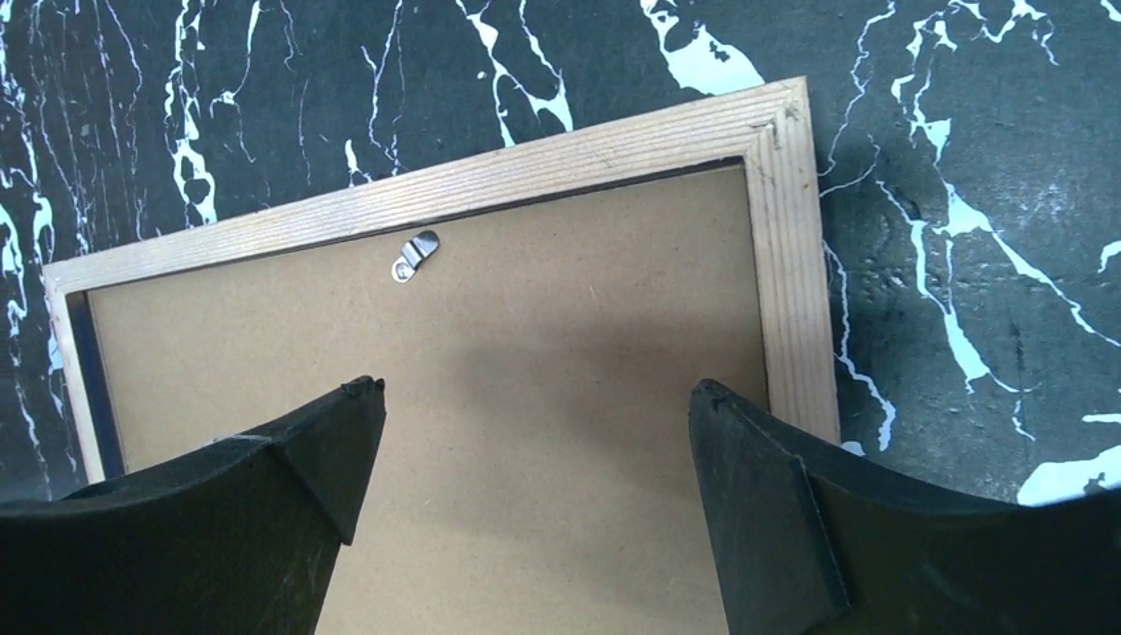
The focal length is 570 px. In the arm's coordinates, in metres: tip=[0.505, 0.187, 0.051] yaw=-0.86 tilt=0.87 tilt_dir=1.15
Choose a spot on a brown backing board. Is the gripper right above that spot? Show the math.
Brown backing board: at (578, 304)
Where the gripper would land: (577, 371)
Gap right in the picture ~ 0.001 m
Gap up in the picture ~ 0.020 m
Picture right, in the arm's axes = (cos(yaw), sin(yaw)) = (cos(-0.86), sin(-0.86)) = (0.652, -0.758)
Picture up, in the arm's axes = (-sin(yaw), cos(yaw)) = (0.758, 0.652)
Move = gap right * picture right + gap up * picture up = 0.001 * (0.652, -0.758) + 0.020 * (0.758, 0.652) = (0.016, 0.012) m
Goal = tip + move = (0.505, 0.187) + (0.016, 0.012) = (0.521, 0.199) m
Length of the move = sqrt(0.016**2 + 0.012**2) = 0.02000 m
Lined up (within 0.02 m)? 0.02000 >= 0.02, so no
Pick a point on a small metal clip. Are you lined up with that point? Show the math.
Small metal clip: at (422, 245)
Where the gripper would land: (577, 371)
Gap right in the picture ~ -0.054 m
Gap up in the picture ~ 0.039 m
Picture right, in the arm's axes = (cos(yaw), sin(yaw)) = (cos(-0.86), sin(-0.86)) = (0.652, -0.758)
Picture up, in the arm's axes = (-sin(yaw), cos(yaw)) = (0.758, 0.652)
Move = gap right * picture right + gap up * picture up = -0.054 * (0.652, -0.758) + 0.039 * (0.758, 0.652) = (-0.006, 0.066) m
Goal = tip + move = (0.505, 0.187) + (-0.006, 0.066) = (0.499, 0.253) m
Length of the move = sqrt((-0.006)**2 + 0.066**2) = 0.066 m
Lined up (within 0.02 m)? 0.066 >= 0.02, so no
